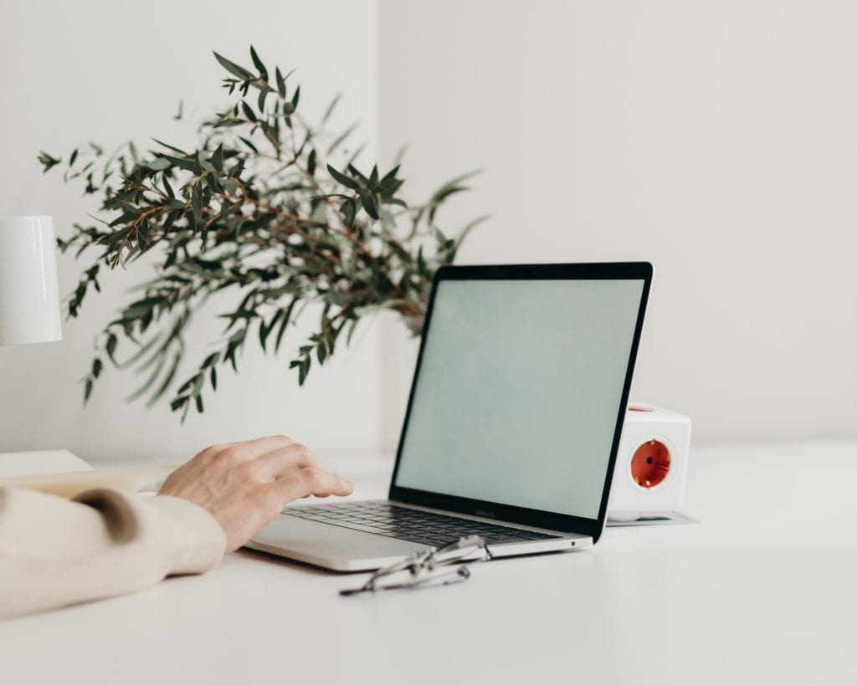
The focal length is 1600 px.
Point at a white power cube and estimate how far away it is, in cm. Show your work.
Pixel: (649, 464)
Edges: (634, 520), (664, 408)
Apparent size = √((664 - 634)² + (520 - 408)²) = 116 px
Physical size ≈ 8.9 cm
Distance = focal length × physical size / apparent size = 1600 × 8.9 / 116 = 122.8 cm
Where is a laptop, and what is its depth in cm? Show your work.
Pixel: (498, 420)
Edges: (351, 570), (645, 262)
Apparent size = √((645 - 351)² + (570 - 262)²) = 426 px
Physical size ≈ 32.1 cm
Distance = focal length × physical size / apparent size = 1600 × 32.1 / 426 = 120.6 cm
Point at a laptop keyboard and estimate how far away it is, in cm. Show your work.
Pixel: (412, 524)
Edges: (283, 511), (558, 537)
Apparent size = √((558 - 283)² + (537 - 511)²) = 276 px
Physical size ≈ 20.3 cm
Distance = focal length × physical size / apparent size = 1600 × 20.3 / 276 = 117.7 cm
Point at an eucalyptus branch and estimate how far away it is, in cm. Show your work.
Pixel: (248, 239)
Edges: (63, 249), (477, 222)
Apparent size = √((477 - 63)² + (249 - 222)²) = 415 px
Physical size ≈ 39.3 cm
Distance = focal length × physical size / apparent size = 1600 × 39.3 / 415 = 151.5 cm
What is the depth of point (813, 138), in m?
1.86
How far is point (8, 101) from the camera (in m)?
1.60
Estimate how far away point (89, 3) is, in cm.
161.9
